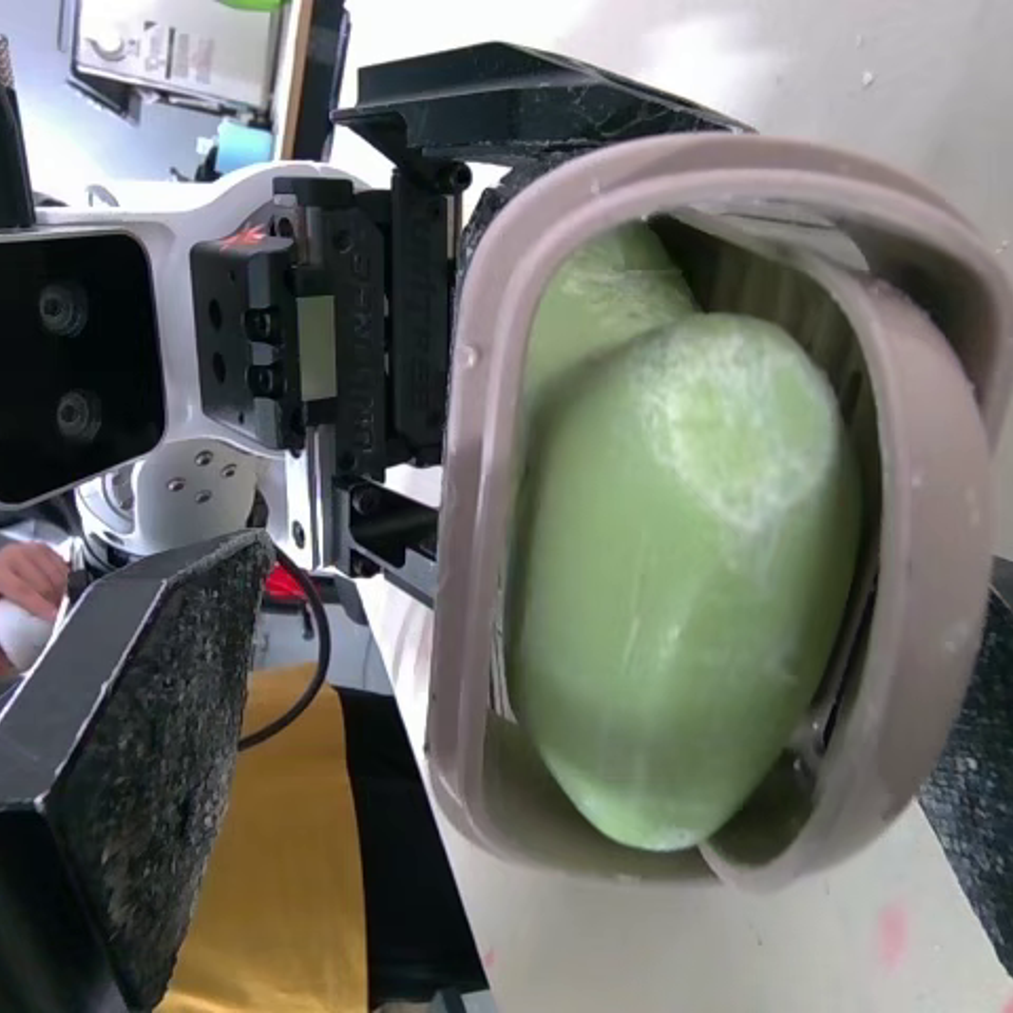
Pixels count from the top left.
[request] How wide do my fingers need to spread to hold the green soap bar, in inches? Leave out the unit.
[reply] 1.0
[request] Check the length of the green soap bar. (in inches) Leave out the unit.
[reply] 1.7
